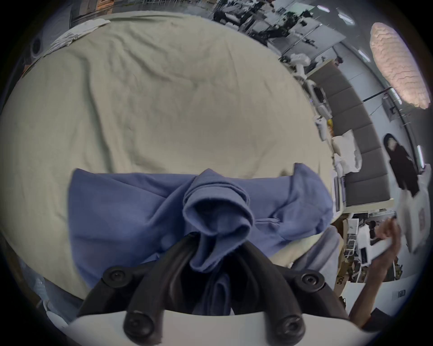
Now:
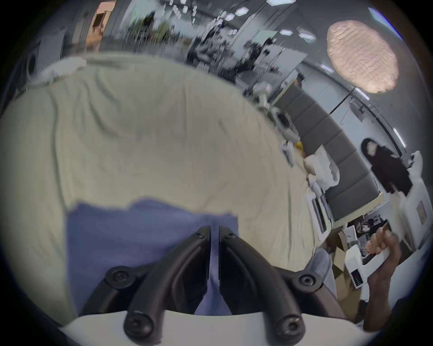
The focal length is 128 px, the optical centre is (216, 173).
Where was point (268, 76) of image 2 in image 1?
[303, 46]
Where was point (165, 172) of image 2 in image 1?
[224, 121]
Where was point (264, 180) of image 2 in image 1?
[301, 146]
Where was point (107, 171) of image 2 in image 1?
[163, 114]
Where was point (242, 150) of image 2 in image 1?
[285, 114]
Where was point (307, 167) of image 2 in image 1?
[333, 146]
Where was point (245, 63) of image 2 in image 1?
[279, 29]
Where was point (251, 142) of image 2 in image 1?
[292, 108]
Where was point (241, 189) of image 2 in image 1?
[285, 150]
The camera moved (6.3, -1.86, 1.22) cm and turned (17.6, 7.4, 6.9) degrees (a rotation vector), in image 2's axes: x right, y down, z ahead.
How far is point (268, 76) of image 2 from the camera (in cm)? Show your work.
Match in image 1: (303, 46)
Lens distortion: too large to triangulate
Depth by eye ≈ 237.5 cm
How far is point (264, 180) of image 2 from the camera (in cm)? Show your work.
Match in image 1: (301, 146)
Lens distortion: too large to triangulate
Depth by eye ≈ 33.2 cm
